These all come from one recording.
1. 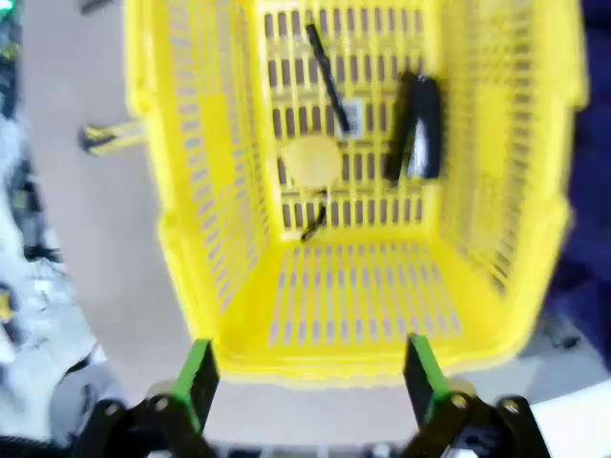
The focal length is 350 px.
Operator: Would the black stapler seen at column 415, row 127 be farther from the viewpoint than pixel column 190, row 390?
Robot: Yes
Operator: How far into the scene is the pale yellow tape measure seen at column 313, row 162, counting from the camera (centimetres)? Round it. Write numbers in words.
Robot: Thirty-four centimetres
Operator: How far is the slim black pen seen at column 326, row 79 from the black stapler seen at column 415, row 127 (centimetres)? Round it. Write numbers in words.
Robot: Ten centimetres
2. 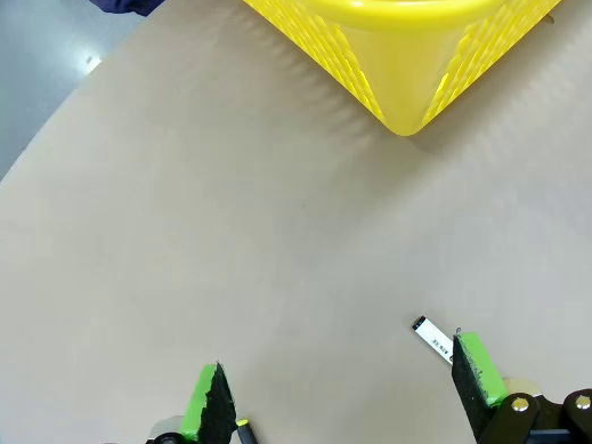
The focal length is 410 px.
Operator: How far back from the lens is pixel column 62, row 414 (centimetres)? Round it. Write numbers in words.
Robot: Twenty-eight centimetres
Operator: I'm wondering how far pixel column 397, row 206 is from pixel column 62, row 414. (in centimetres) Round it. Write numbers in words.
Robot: Thirty-one centimetres
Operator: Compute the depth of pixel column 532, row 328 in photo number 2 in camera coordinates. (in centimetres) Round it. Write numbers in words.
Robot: Twenty-one centimetres
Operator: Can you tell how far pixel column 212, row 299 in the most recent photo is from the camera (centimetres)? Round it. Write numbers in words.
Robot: Twenty-six centimetres
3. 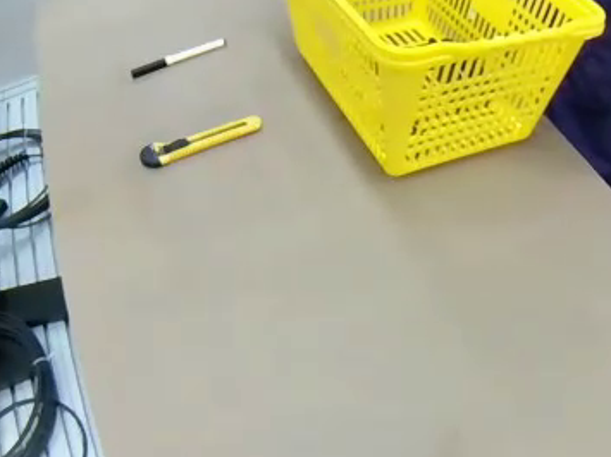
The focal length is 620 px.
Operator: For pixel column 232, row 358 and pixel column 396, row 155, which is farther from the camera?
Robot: Pixel column 396, row 155
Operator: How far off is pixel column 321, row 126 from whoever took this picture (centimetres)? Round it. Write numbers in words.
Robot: Seventy-three centimetres
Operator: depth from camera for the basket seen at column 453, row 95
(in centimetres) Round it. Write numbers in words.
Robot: Fifty-eight centimetres
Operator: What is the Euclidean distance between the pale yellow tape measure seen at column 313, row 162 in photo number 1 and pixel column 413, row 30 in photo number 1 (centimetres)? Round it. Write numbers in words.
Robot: Eighteen centimetres
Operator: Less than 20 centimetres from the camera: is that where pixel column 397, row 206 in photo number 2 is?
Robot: No
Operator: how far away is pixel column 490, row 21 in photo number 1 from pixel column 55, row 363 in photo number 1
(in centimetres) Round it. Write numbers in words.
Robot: Eighty-six centimetres
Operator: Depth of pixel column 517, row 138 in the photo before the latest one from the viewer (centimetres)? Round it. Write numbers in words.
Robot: Twenty-three centimetres
